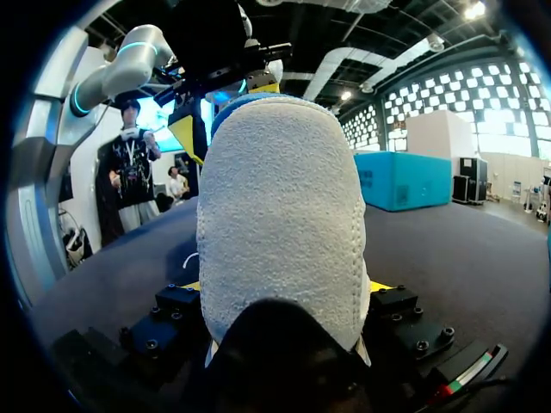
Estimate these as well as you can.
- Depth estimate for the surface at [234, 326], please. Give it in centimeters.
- Approximately 4.6 cm.
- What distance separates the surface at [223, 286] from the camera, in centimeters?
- Roughly 5.1 cm.
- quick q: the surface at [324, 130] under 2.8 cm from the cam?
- no
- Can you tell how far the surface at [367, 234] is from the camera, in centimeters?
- Close to 26.9 cm.
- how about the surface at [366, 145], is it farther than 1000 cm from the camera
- no
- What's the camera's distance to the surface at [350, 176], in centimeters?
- It's roughly 6.0 cm from the lens.
